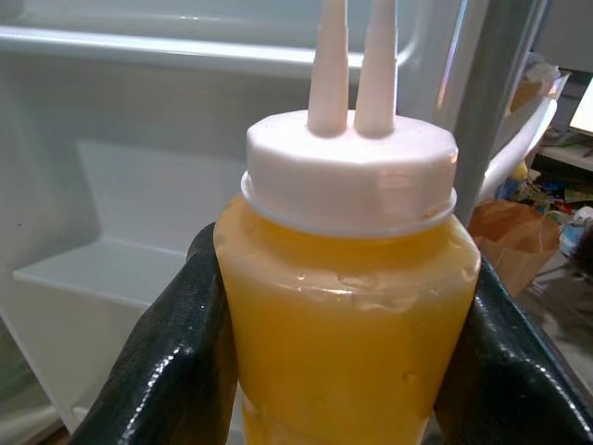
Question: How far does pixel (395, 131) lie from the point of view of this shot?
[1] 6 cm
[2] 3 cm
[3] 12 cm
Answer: 1

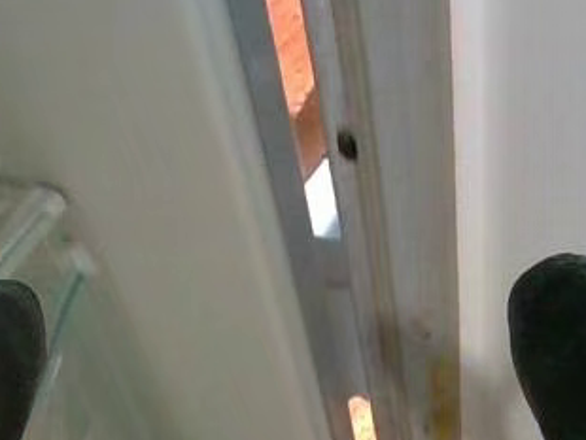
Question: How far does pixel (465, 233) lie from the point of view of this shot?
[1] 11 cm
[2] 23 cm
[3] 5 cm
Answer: 2

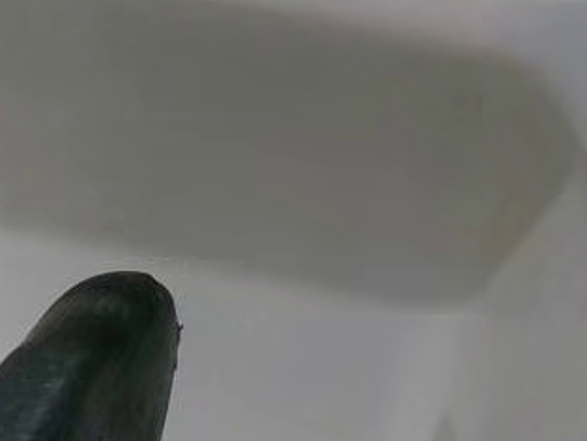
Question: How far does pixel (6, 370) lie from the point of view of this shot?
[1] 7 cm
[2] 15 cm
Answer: 1

